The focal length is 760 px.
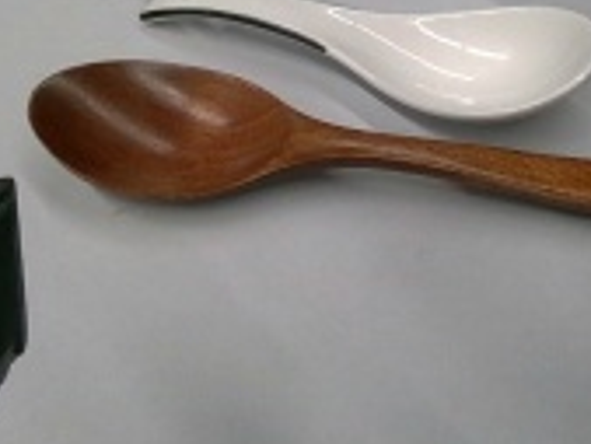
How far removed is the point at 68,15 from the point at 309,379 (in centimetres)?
14.7

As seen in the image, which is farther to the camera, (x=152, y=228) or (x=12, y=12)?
(x=12, y=12)

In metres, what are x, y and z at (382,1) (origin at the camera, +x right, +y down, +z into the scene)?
(0.026, -0.066, 0.223)

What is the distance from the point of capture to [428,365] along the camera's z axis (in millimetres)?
154

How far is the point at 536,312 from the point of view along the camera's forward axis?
0.157 metres

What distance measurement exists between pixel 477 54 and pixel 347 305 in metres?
0.072

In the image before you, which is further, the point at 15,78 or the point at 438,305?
the point at 15,78

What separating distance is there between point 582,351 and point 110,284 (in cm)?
10.1

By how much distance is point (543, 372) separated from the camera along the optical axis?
0.150 meters

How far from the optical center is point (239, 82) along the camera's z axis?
18.7cm

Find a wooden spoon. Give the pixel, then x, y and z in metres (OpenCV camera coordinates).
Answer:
[264, 138], at (-0.007, -0.020, 0.179)

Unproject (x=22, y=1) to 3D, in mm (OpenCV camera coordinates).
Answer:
(-89, -72, 244)

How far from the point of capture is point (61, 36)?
23.1 cm

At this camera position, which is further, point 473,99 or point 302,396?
point 473,99

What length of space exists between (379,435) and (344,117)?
0.271 ft

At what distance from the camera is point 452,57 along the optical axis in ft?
0.614

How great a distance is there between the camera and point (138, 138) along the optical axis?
0.182 meters

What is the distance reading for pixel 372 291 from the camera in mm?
165
